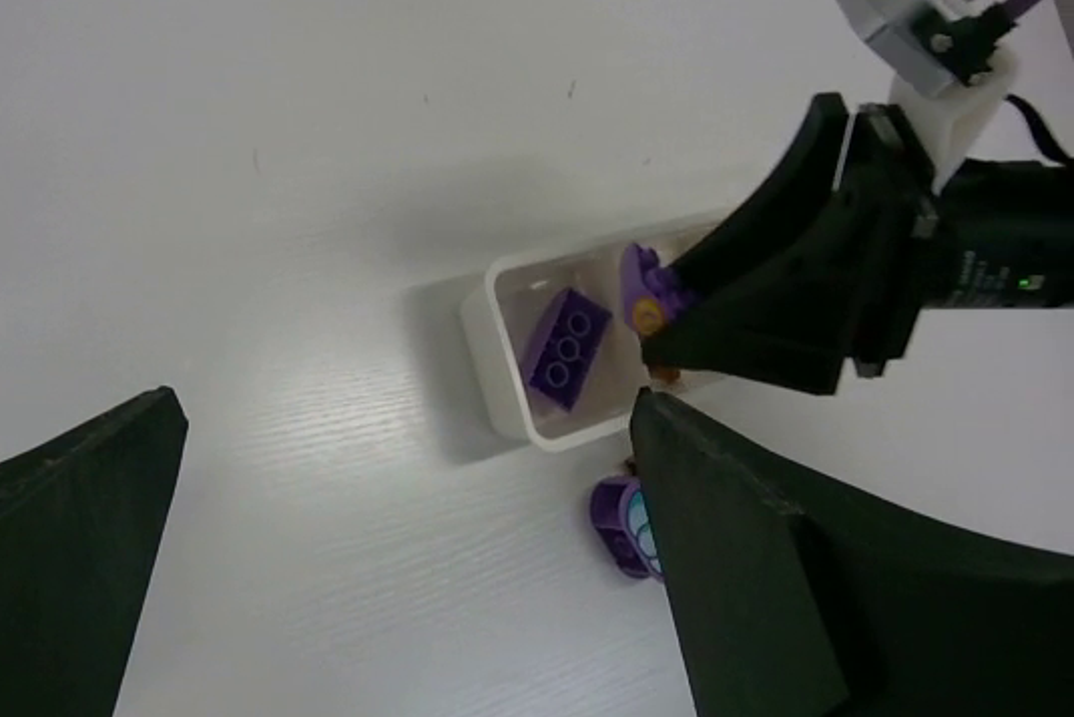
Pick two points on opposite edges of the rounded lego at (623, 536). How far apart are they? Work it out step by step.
True size ≈ 5.7 cm
Edge pixels: (609, 479), (633, 577)
Apparent size = √((633 − 609)² + (577 − 479)²) = 101 px
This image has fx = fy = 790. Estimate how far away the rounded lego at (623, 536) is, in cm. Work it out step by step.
Depth = focal length × true size ÷ apparent size = 790 × 5.7 ÷ 101 = 44.6 cm
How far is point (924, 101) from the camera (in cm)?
27.4
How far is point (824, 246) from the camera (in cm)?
29.7
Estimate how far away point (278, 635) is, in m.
0.376
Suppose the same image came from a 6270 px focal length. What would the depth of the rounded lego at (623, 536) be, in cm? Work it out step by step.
Depth = focal length × true size ÷ apparent size = 6270 × 5.7 ÷ 101 = 353.9 cm
